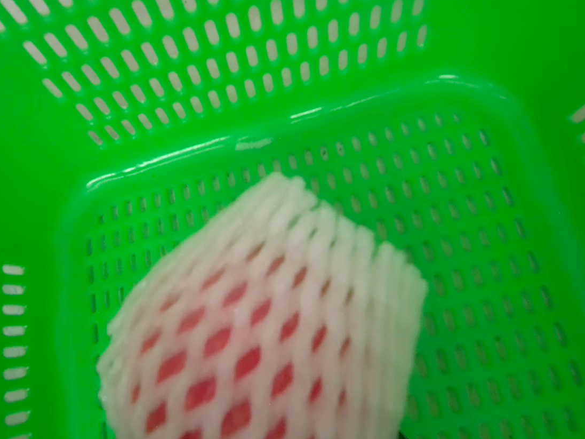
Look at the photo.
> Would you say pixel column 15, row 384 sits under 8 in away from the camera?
yep
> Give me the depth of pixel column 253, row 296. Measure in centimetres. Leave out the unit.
6.9
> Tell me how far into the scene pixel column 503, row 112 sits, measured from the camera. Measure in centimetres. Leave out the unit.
14.9
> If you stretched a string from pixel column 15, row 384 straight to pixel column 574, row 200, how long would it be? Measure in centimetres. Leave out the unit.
21.1
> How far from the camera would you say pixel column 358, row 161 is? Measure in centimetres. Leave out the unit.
15.1
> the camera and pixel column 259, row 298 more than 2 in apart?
yep
